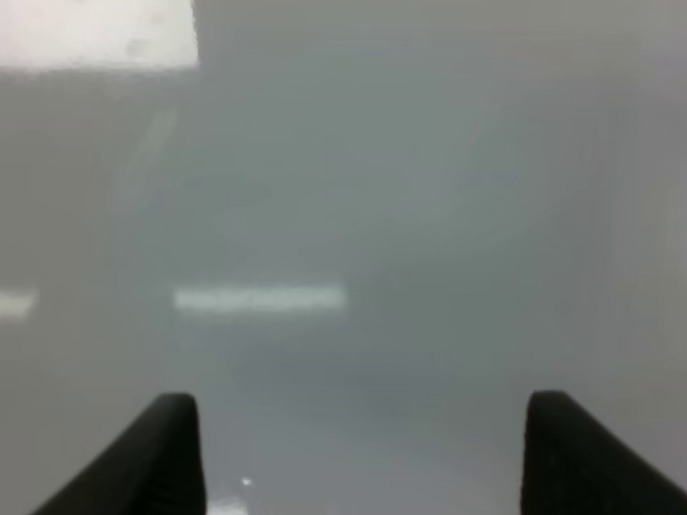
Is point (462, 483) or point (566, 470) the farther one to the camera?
point (462, 483)

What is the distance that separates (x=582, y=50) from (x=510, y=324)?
84mm

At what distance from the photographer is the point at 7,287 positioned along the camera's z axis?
237 millimetres

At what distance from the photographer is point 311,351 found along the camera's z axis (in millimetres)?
238

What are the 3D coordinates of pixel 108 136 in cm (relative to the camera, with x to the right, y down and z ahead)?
(-7.2, -3.7, 23.6)

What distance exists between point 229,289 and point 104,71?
0.08 meters

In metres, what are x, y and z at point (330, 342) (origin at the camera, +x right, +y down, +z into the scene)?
(-0.004, 0.026, 0.238)

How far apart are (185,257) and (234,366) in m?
0.04

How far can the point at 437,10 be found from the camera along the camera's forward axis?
0.757 feet

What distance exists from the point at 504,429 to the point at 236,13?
150 mm

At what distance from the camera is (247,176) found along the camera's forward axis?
236 millimetres

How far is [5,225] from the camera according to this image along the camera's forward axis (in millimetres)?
237

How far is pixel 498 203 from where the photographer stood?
0.24m

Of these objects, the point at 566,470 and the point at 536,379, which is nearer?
the point at 566,470

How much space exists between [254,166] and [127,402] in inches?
3.23

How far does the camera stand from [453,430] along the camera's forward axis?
23.9cm

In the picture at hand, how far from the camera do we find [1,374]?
236 millimetres

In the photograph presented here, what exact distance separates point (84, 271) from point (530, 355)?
139 millimetres

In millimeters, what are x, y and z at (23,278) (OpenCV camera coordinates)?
(-98, 6, 237)

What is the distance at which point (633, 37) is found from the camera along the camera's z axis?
23.1 cm
